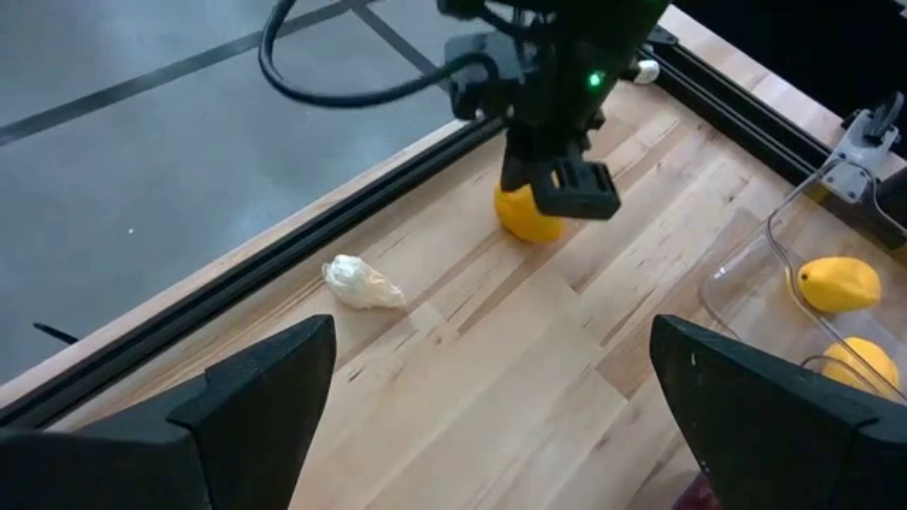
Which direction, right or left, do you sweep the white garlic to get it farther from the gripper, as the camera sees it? left
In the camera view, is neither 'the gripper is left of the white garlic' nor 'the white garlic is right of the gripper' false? no
